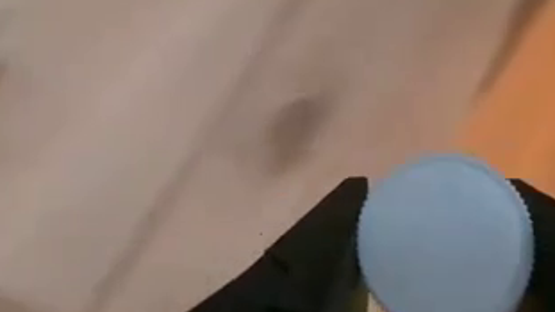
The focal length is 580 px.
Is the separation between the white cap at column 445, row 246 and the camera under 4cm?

no

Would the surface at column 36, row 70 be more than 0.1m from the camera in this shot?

yes

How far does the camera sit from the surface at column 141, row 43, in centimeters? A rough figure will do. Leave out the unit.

24

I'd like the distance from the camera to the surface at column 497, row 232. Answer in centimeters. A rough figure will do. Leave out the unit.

8

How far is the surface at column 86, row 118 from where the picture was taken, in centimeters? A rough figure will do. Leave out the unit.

22

